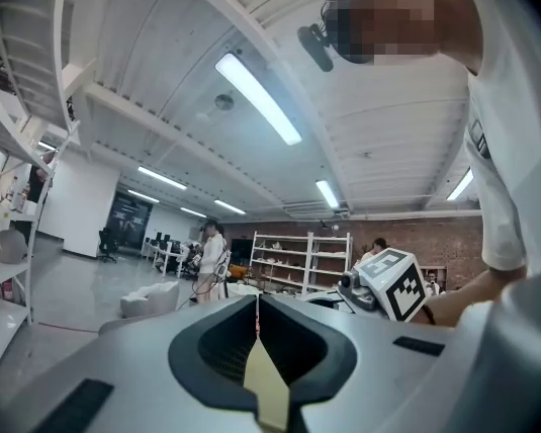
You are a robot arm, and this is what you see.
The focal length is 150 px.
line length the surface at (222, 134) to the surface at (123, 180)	4.66m
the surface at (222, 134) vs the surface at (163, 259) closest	The surface at (222, 134)
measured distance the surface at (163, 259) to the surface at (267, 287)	3.68m
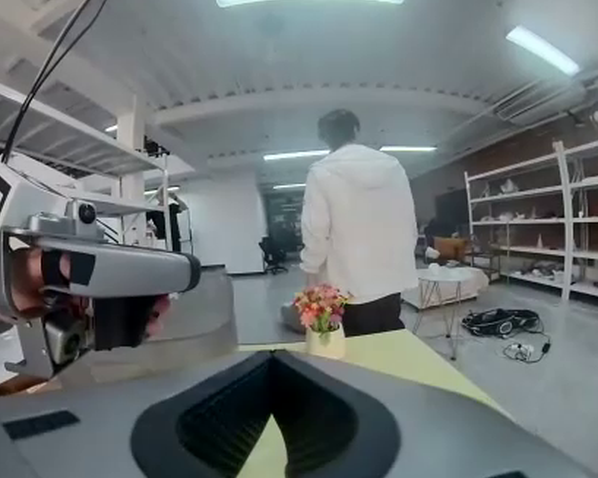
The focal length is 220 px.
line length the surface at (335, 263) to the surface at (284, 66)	2.43m
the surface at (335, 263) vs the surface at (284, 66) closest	The surface at (335, 263)
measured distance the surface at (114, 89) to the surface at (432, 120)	4.88m
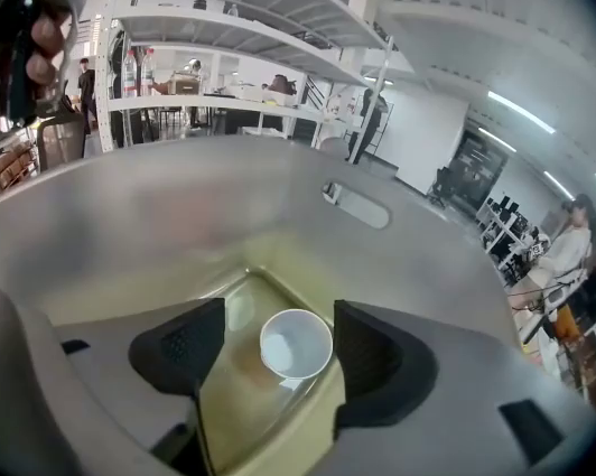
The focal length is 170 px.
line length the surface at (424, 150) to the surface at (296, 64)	4.86m
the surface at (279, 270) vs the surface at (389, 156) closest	The surface at (279, 270)
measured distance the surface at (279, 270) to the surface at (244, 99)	0.99m
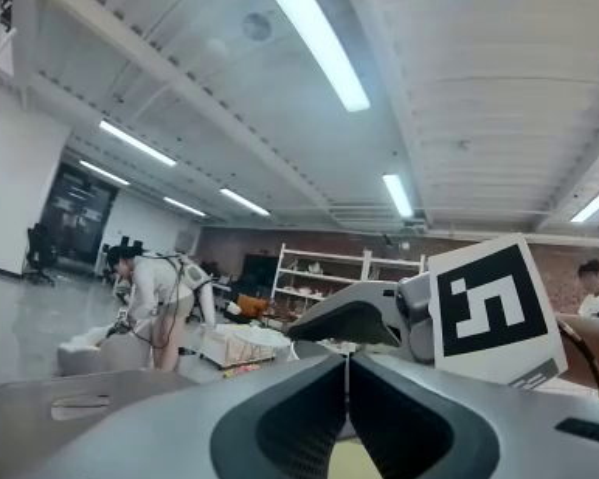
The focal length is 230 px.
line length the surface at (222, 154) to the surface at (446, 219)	4.25m
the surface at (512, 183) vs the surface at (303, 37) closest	The surface at (303, 37)
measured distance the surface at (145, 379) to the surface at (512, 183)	3.87m
